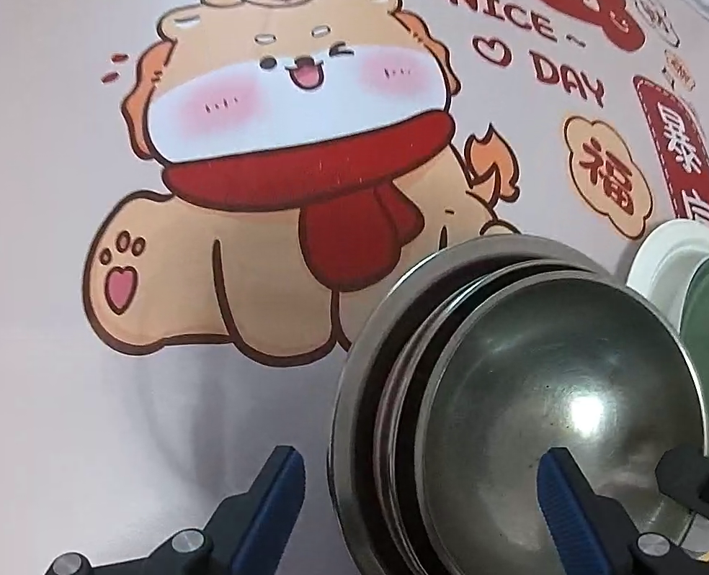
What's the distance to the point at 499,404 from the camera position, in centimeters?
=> 13.6 cm
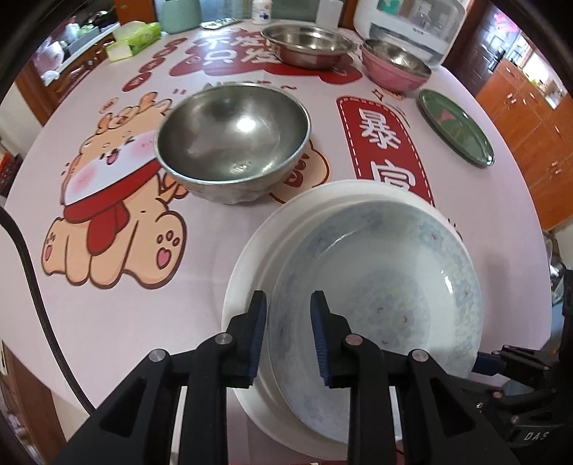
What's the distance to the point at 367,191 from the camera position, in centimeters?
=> 16.8 cm
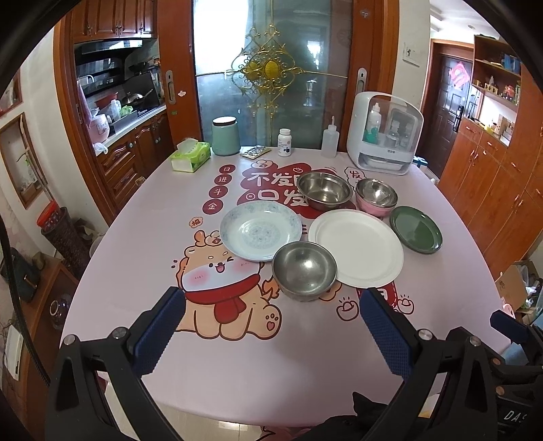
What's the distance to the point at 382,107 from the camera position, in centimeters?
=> 56.2 cm
